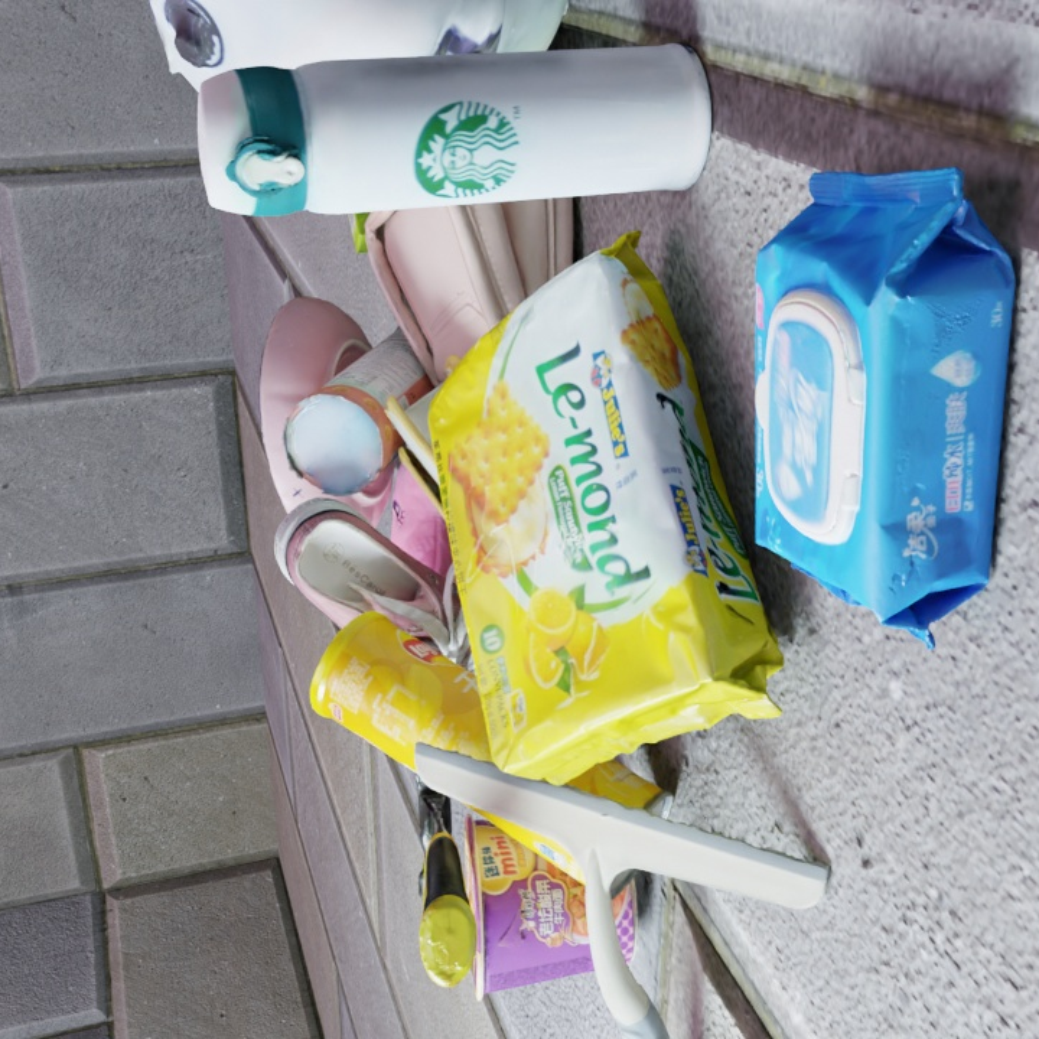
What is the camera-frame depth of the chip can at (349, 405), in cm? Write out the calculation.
Opposite edges: (292, 469), (423, 367)
True span across the line of sight ≈ 11.6 cm
Apparent span = √((423 - 292)² + (469 - 367)²) = 166 px
Focal length ≈ 1320 px
Distance = focal length × true span / apparent span = 1320 × 11.6 / 166 = 92.2 cm
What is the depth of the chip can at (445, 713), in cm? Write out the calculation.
Opposite edges: (349, 621), (649, 809)
True span across the line of sight ≈ 20.5 cm
Apparent span = √((649 - 349)² + (809 - 621)²) = 354 px
Distance = focal length × true span / apparent span = 1320 × 20.5 / 354 = 76.4 cm
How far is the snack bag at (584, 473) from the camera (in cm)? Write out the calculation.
Opposite edges: (552, 277), (692, 732)
True span across the line of sight ≈ 23.4 cm
Apparent span = √((692 - 552)² + (732 - 277)²) = 476 px
Distance = focal length × true span / apparent span = 1320 × 23.4 / 476 = 64.9 cm
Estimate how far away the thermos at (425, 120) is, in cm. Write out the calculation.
Opposite edges: (198, 146), (712, 120)
True span across the line of sight ≈ 22.8 cm
Apparent span = √((712 - 198)² + (146 - 120)²) = 515 px
Distance = focal length × true span / apparent span = 1320 × 22.8 / 515 = 58.4 cm
